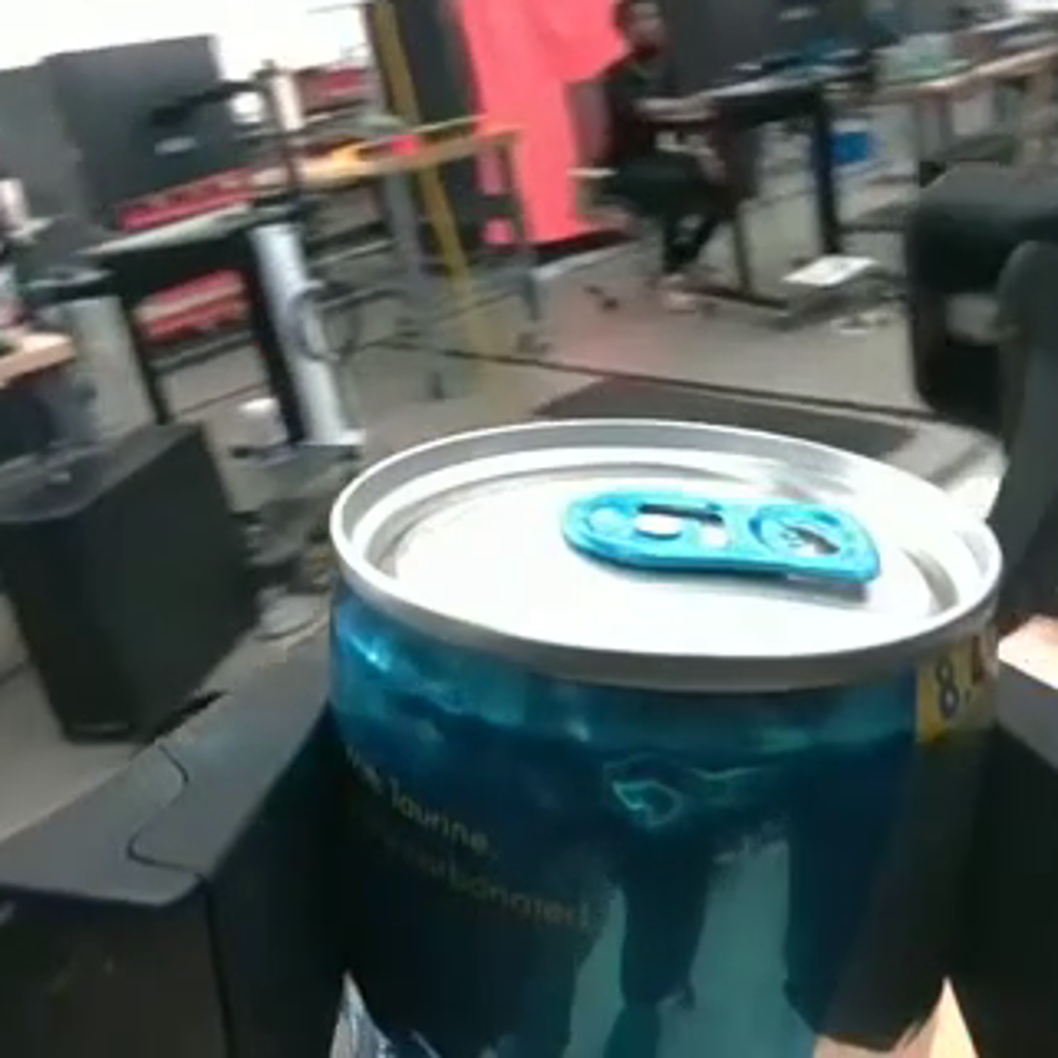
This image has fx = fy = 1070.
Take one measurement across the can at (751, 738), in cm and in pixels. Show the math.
True size ≈ 4.5 cm
Opposite edges: (341, 738), (980, 738)
Apparent size = 980 − 341 = 639 px
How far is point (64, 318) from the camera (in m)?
3.32
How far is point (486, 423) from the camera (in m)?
4.07
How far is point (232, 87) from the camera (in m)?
3.29
